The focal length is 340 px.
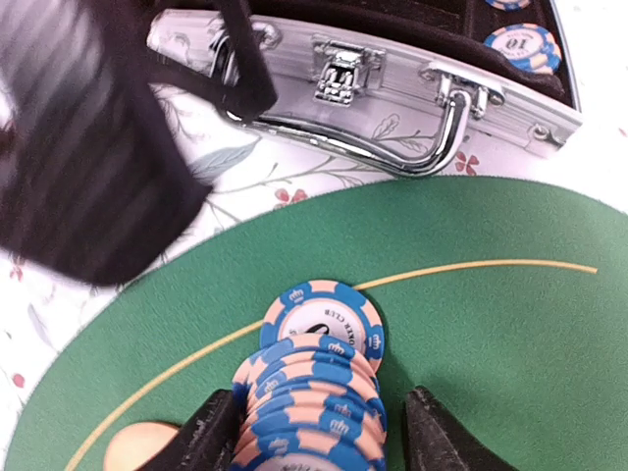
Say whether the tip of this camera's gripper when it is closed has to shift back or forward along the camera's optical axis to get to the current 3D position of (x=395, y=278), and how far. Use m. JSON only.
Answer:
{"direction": "forward", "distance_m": 0.018}

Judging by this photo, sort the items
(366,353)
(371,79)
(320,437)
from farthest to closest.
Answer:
(371,79), (366,353), (320,437)

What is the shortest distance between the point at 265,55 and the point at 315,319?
0.113 meters

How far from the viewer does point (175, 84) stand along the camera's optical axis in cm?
10.3

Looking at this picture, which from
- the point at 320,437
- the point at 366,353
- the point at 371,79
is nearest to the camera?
the point at 320,437

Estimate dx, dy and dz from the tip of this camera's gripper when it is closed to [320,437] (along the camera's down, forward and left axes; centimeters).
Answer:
(-0.4, -2.4, 0.0)

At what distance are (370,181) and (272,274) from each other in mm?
51

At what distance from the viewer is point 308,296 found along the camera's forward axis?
4.21 inches

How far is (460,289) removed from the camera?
110 millimetres

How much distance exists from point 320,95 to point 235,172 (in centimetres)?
4.5

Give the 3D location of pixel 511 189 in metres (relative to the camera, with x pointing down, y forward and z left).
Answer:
(-0.018, 0.122, -0.082)

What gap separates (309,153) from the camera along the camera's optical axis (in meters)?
0.132

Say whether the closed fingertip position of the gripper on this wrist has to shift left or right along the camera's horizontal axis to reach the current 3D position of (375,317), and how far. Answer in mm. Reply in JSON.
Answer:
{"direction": "right", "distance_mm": 18}

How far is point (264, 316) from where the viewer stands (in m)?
0.109

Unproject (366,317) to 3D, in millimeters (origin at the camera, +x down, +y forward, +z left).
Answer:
(27, 104, -16)

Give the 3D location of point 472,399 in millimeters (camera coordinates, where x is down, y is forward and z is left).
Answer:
(57, 96, -54)

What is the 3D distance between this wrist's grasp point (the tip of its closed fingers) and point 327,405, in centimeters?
1.9

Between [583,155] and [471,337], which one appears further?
[583,155]

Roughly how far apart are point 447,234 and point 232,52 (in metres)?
0.100

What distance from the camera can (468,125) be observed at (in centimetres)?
13.4

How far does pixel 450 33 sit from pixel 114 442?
19.6cm

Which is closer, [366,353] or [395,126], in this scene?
[366,353]

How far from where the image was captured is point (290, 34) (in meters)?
0.119

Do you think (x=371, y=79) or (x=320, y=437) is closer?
(x=320, y=437)

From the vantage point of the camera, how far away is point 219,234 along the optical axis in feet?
0.391

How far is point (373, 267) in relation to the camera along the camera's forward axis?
0.372 feet

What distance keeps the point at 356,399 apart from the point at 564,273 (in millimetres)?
99
